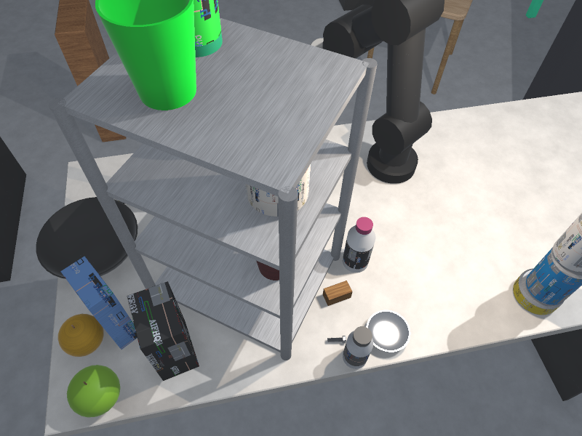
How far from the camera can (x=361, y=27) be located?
881 mm

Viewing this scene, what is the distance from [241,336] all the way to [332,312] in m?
0.175

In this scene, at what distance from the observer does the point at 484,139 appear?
1.149 meters

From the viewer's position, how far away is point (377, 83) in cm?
257.6

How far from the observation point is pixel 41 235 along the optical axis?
35.80 inches

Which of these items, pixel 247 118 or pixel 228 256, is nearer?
pixel 247 118

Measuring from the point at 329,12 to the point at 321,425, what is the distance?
243.8 cm

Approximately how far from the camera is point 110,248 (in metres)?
0.951

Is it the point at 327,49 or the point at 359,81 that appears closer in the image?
the point at 359,81

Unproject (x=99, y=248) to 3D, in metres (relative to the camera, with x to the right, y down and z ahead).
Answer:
(-0.388, 0.061, 0.952)

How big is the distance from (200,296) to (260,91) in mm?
474

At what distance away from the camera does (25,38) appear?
277.2 centimetres

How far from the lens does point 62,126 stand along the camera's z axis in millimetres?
537

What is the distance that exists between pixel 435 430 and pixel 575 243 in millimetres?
1065

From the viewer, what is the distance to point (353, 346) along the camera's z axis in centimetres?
76.1

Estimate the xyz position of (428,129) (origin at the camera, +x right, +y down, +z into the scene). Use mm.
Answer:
(289, -186, 990)

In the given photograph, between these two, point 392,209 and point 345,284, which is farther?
point 392,209
